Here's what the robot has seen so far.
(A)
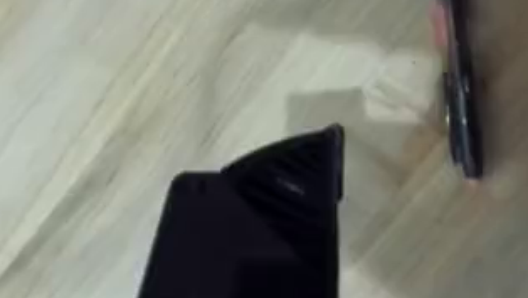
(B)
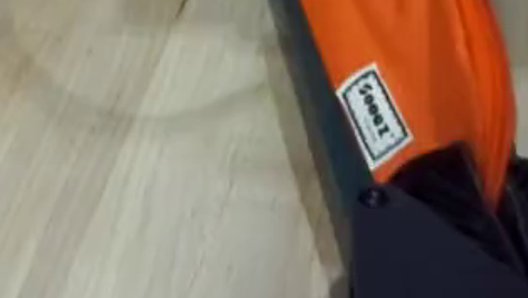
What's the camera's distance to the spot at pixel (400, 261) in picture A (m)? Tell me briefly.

Close to 0.321 metres.

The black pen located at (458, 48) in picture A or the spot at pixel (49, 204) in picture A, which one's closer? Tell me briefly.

the black pen located at (458, 48) in picture A

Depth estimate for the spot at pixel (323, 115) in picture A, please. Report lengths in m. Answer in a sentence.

I'd say 0.324 metres.

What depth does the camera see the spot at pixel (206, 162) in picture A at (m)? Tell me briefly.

About 0.343 metres.

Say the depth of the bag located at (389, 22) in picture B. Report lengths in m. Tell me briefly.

Around 0.206 metres.

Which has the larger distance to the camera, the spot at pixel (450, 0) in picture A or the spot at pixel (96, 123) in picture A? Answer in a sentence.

The spot at pixel (96, 123) in picture A lies farther out.

